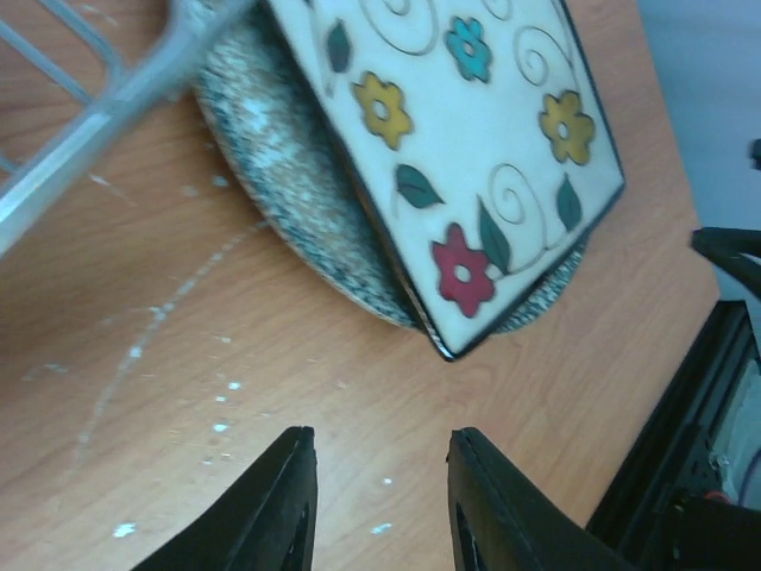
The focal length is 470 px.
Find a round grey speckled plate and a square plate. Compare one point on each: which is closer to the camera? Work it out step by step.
Round grey speckled plate: pixel (257, 104), depth ≈ 17.7 cm
Square plate: pixel (464, 112), depth ≈ 23.6 cm
Compare the depths: 17.7 < 23.6
Closer to the camera: round grey speckled plate
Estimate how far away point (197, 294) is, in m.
0.169
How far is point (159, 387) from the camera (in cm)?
15.8
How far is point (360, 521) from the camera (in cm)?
20.0
